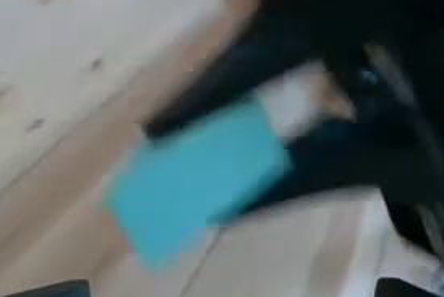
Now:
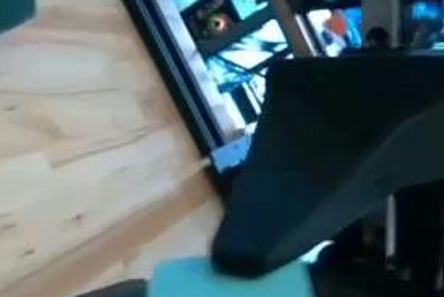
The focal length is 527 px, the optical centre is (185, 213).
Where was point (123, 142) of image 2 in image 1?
out of view
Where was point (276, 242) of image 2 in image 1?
moved
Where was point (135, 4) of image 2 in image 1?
out of view
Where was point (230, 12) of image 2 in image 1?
out of view
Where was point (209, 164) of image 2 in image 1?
out of view
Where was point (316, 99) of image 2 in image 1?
moved
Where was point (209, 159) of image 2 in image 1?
out of view
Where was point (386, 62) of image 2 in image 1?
moved
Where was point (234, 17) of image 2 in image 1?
out of view
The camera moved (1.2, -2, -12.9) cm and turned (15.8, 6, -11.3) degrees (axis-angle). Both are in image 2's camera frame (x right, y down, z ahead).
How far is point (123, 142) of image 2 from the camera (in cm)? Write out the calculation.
In image 1: out of view, so can't triangulate
Depth: about 62.8 cm
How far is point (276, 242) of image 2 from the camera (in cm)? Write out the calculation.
In image 1: it moved, so can't triangulate
Depth: about 11.1 cm
